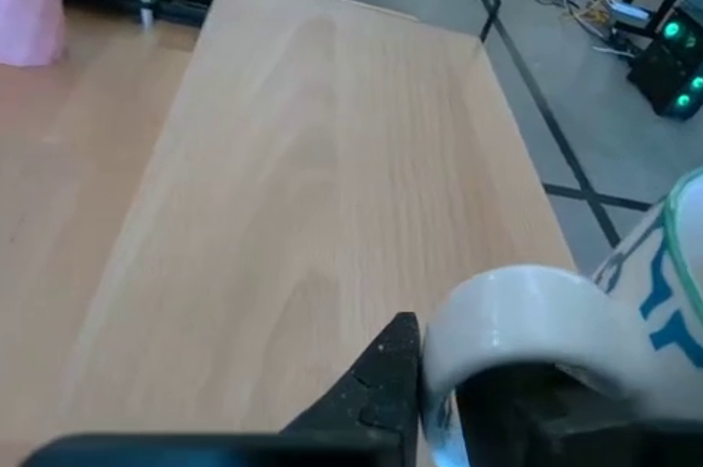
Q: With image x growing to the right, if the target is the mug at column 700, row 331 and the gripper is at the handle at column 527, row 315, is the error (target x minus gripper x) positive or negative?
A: Positive
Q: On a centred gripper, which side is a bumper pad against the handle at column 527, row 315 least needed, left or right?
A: Left
